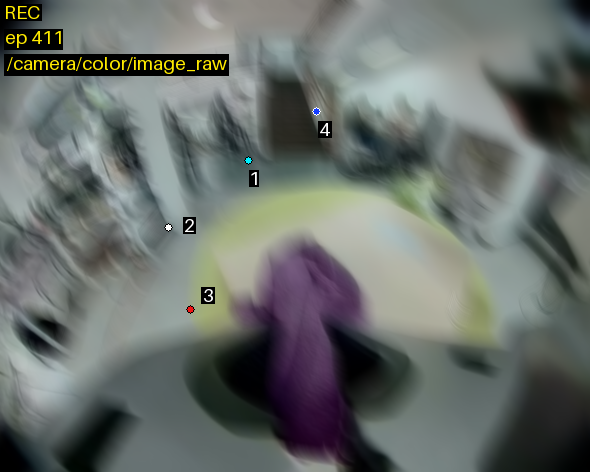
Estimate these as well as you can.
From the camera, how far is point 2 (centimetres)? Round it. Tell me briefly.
I'd estimate 153 centimeters.

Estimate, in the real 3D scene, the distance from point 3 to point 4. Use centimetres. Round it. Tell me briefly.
It's about 478 centimeters.

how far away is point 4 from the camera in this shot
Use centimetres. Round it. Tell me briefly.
347 centimeters, roughly.

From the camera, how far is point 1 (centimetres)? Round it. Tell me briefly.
It's 273 centimeters away.

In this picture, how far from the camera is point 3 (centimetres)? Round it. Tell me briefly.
Depth: 86 centimeters.

